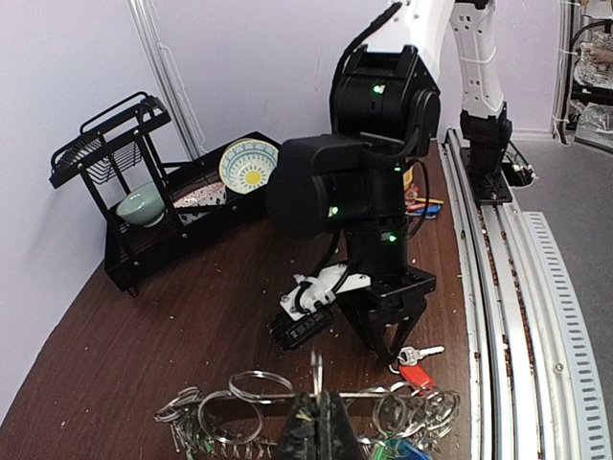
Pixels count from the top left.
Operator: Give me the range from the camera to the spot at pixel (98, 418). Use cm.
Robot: That's 32.7 centimetres.
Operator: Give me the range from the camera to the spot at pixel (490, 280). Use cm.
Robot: That's 38.2 centimetres.
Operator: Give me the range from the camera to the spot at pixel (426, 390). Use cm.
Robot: That's 29.6 centimetres.
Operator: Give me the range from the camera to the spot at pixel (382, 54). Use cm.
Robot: That's 22.8 centimetres.
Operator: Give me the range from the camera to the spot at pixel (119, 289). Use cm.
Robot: That's 52.0 centimetres.
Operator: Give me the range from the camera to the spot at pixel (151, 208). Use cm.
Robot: That's 58.9 centimetres.
